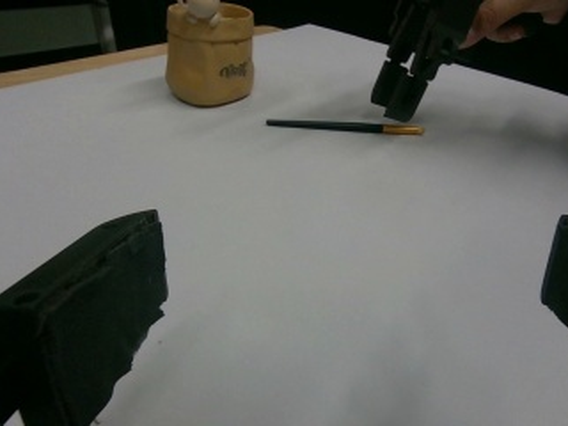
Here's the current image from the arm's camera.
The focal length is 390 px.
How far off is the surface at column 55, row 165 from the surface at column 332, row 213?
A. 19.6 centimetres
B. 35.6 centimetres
A. 19.6 centimetres
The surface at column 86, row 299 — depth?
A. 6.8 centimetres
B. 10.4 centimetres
A. 6.8 centimetres
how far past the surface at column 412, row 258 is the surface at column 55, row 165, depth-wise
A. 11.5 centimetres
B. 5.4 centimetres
B. 5.4 centimetres
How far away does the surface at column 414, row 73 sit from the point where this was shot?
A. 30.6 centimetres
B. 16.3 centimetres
A. 30.6 centimetres
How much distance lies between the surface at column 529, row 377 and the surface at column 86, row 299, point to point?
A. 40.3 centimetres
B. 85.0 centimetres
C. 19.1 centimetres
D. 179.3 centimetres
C. 19.1 centimetres
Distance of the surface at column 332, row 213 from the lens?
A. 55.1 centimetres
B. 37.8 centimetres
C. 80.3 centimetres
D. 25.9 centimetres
D. 25.9 centimetres
